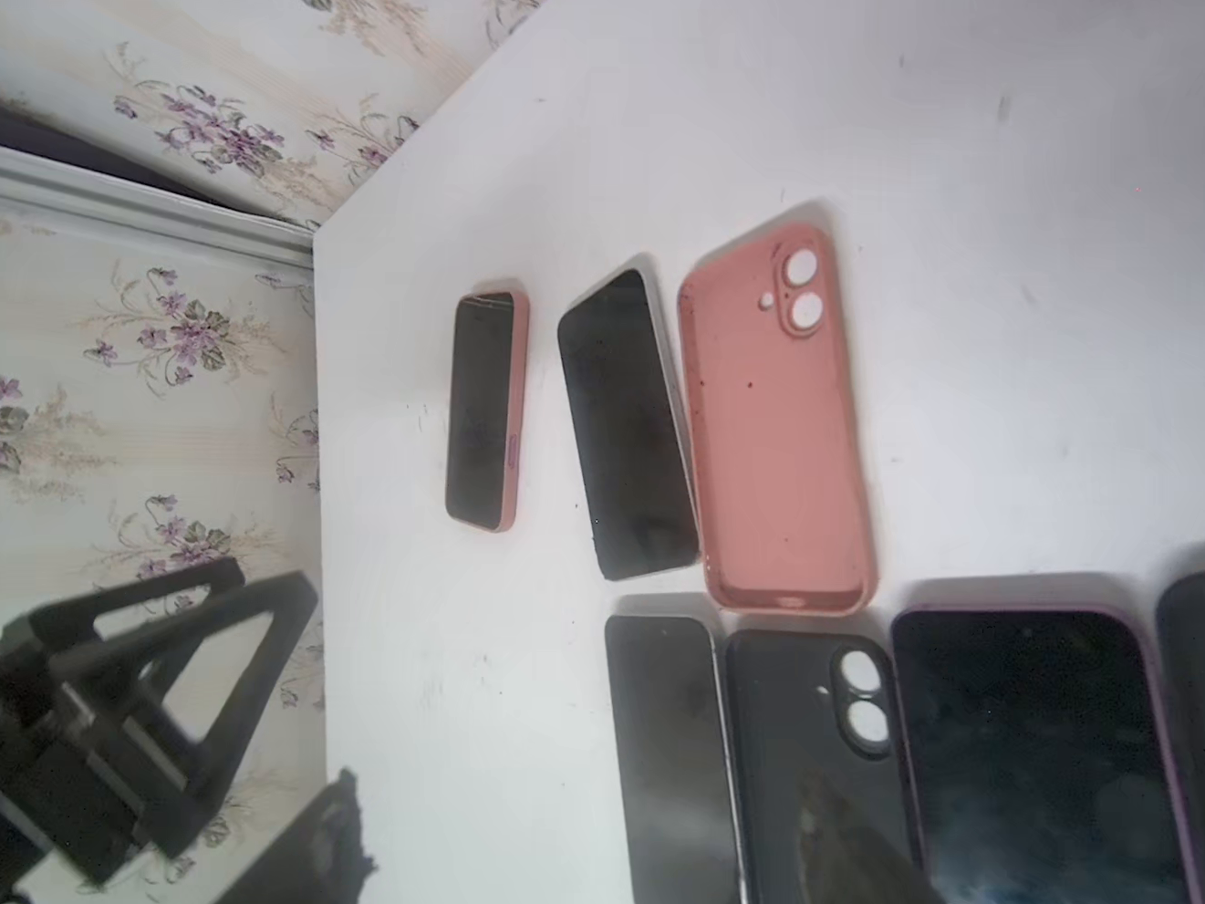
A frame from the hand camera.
- Work out how long the phone case seen at column 783, row 520 is.
- about 155 mm
- what is distance of the phone case seen at column 783, row 520 to the camera
- about 267 mm
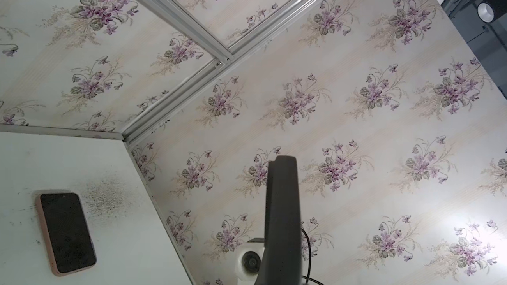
- Work out how long the phone seen at column 71, row 251 is.
- about 149 mm
- what is distance of the phone seen at column 71, row 251 to the camera
- about 480 mm
